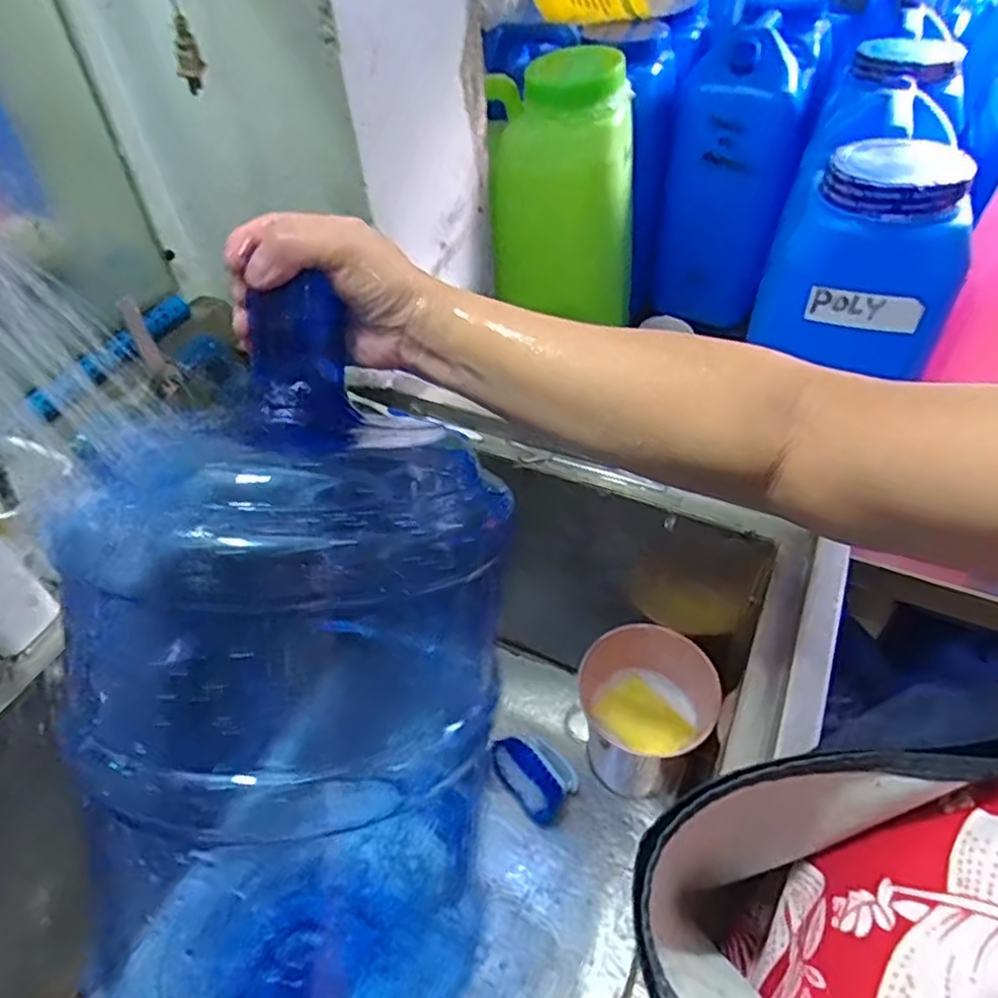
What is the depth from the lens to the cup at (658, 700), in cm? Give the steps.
Edges: (644, 623), (644, 799)
Physical span across the view ~ 20.7 cm
Span in the image = 799 - 623 = 176 px
Focal length ~ 670 px
Distance = focal length * physical span / span in the image = 670 * 20.7 / 176 = 78.8 cm
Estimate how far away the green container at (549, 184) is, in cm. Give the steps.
Edges: (562, 48), (571, 320)
Physical span across the view ~ 37.2 cm
Span in the image = sqrt((571 - 562)**2 + (320 - 48)**2) = 272 px
Distance = focal length * physical span / span in the image = 670 * 37.2 / 272 = 91.6 cm
